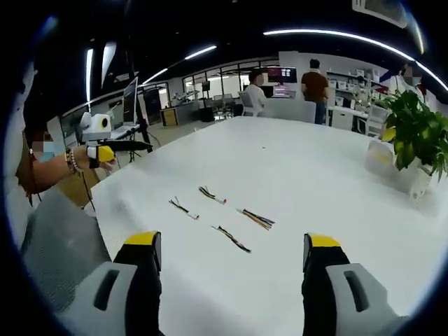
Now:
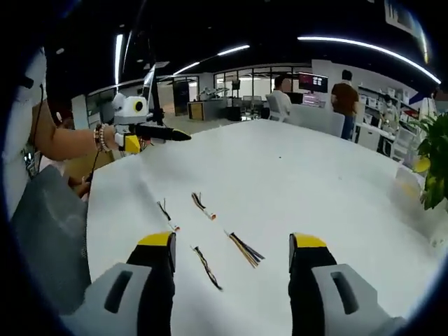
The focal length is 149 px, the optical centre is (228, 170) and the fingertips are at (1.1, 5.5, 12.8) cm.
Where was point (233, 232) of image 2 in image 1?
[245, 208]
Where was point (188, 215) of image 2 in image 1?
[202, 205]
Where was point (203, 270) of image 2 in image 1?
[230, 241]
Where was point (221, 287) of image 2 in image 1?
[249, 249]
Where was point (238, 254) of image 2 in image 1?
[253, 224]
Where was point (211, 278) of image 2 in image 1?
[239, 246]
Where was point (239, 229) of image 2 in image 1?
[248, 206]
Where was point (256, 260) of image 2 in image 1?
[269, 224]
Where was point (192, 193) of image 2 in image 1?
[199, 187]
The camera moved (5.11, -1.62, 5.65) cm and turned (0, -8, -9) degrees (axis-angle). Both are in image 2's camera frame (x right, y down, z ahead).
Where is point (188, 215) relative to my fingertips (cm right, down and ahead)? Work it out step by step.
In image 1: (202, 205)
Lens distortion: small
Without the rotation = (202, 205) rotated by (0, 8, 9) degrees = (218, 202)
Shift in x = 218 - 188 = 30 px
Pixels from centre = 218 - 228 = -10 px
Depth = (focal length · move right - pixels from centre · move ahead) / shift = (149 · 5.11 - (-10) · 5.65) / 30 = (761.39 - (-56.5)) / 30 = 817.89 / 30 = 27.3 cm
Right of the camera ≈ -7.8 cm
Down from the camera ≈ 8.8 cm
Offset = (right, down, depth) - fingertips = (-7.8, 8.8, 27.3) - (1.1, 5.5, 12.8) = (-8.9, 3.3, 14.5) cm
Between the fingers? no
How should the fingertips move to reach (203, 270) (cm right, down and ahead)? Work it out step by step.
In image 1: (230, 241)
Lens distortion: too large to triangulate
Depth ≈ 16.8 cm
Right of the camera ≈ -3.5 cm
Down from the camera ≈ 13.7 cm
Offset = (right, down, depth) - fingertips = (-3.5, 13.7, 16.8) - (1.1, 5.5, 12.8) = (-4.6, 8.2, 4.0) cm
Between the fingers? no
